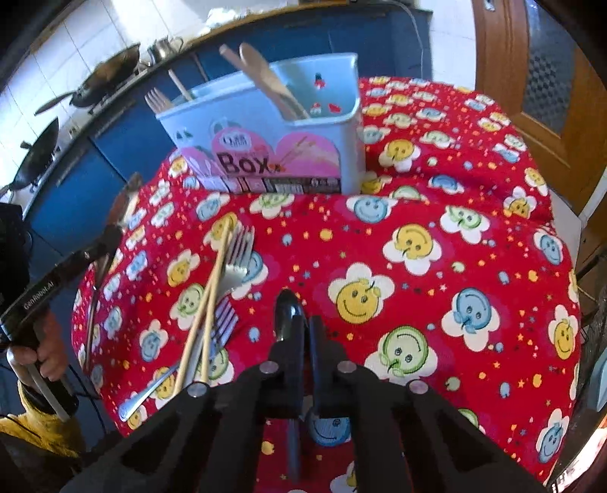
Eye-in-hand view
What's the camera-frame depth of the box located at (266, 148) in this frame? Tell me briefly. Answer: Close to 16.6 centimeters.
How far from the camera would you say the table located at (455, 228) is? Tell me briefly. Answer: I'd say 13.9 centimeters.
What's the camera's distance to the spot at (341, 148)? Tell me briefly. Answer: It's 15.3 centimeters away.
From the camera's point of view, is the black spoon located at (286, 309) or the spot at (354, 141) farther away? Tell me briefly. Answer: The farther one is the spot at (354, 141).
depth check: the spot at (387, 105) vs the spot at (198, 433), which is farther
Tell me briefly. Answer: The spot at (387, 105) is the farther one.
